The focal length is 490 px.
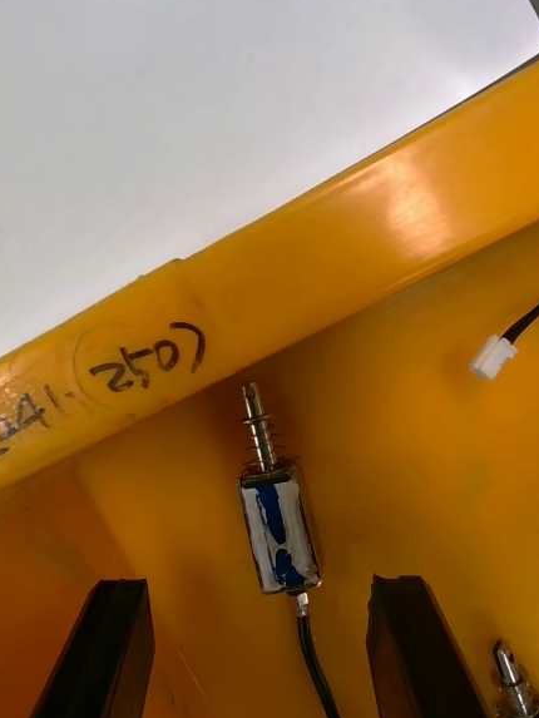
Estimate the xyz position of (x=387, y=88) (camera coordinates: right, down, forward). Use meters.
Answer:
(0.028, -0.064, 0.116)

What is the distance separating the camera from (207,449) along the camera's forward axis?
0.450 feet

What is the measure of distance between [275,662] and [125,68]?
0.554ft

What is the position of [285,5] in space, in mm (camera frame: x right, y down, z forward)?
(4, -84, 116)

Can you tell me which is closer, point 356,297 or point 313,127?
point 356,297

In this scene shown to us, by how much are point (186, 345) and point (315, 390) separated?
0.234ft

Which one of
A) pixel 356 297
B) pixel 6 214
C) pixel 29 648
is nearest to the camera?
pixel 356 297

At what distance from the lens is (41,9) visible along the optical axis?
0.12 metres

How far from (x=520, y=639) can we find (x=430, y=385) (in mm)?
75

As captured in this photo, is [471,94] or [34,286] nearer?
[471,94]

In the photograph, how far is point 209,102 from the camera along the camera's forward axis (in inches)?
4.78

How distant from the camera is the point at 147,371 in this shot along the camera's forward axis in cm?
6.5

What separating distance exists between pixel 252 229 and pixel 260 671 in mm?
138

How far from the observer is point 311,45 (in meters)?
0.12

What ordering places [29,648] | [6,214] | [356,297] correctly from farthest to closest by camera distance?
[6,214], [29,648], [356,297]

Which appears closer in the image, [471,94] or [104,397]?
[104,397]

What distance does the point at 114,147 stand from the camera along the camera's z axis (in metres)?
0.13

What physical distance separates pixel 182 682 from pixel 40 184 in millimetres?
147

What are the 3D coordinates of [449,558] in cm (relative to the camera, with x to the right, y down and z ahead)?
(4.9, 5.4, 13.3)

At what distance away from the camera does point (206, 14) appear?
4.67 inches

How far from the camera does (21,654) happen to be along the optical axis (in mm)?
105

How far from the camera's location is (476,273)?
0.12 meters

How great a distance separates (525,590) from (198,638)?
0.09 metres
